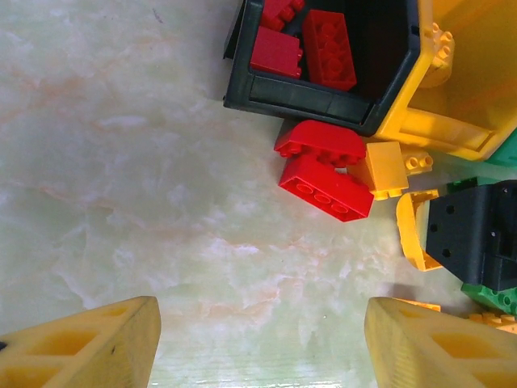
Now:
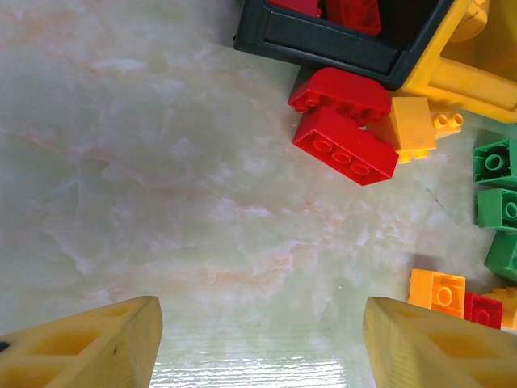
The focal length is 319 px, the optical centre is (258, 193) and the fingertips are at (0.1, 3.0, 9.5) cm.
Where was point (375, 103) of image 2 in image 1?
[351, 149]
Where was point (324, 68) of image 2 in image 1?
[304, 120]
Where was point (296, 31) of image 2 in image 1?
[279, 91]
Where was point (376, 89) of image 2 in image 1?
[352, 137]
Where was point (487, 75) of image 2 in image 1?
[451, 121]
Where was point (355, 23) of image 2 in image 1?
[332, 78]
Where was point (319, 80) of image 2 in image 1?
[300, 131]
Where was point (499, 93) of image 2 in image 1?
[464, 135]
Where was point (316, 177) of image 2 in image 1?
[300, 216]
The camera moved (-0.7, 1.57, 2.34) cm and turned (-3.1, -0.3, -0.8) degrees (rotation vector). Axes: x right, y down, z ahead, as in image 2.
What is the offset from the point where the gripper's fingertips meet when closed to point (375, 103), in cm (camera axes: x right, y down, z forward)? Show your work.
Match in image 1: (351, 149)
Lens distortion: small
Corrected for the turn = (351, 149) rotated by (3.1, 0.3, 0.8) degrees = (354, 133)
Shift in y = 133 − 103 = 30 px
Pixels from centre = 133 − 193 = -60 px
Depth = (focal length × move down − pixels from centre × move ahead) / shift = (319 × 1.57 − (-60) × 2.34) / 30 = (500.83 − (-140.4)) / 30 = 641.23 / 30 = 21.4 cm
Right of the camera = (x − centre x) × depth / focal length = (375 − 258) × 21.4 / 319 = 7.8 cm
Down from the camera = (y − centre y) × depth / focal length = (103 − 193) × 21.4 / 319 = -6.0 cm
Offset = (right, down, depth) − fingertips = (7.8, -6.0, 21.4) − (0.1, 3.0, 9.5) = (7.7, -9.0, 11.9) cm
Between the fingers? no
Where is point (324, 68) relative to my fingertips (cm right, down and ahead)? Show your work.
Match in image 1: (304, 120)
Lens distortion: small
Corrected for the turn = (304, 120) rotated by (3.1, 0.3, 0.8) degrees = (308, 102)
Shift in y = 102 − 68 = 34 px
Pixels from centre = 102 − 193 = -91 px
Depth = (focal length × move down − pixels from centre × move ahead) / shift = (319 × 1.57 − (-91) × 2.34) / 34 = (500.83 − (-212.94)) / 34 = 713.77 / 34 = 21.0 cm
Right of the camera = (x − centre x) × depth / focal length = (324 − 258) × 21.0 / 319 = 4.3 cm
Down from the camera = (y − centre y) × depth / focal length = (68 − 193) × 21.0 / 319 = -8.2 cm
Offset = (right, down, depth) − fingertips = (4.3, -8.2, 21.0) − (0.1, 3.0, 9.5) = (4.2, -11.2, 11.5) cm
Between the fingers? no
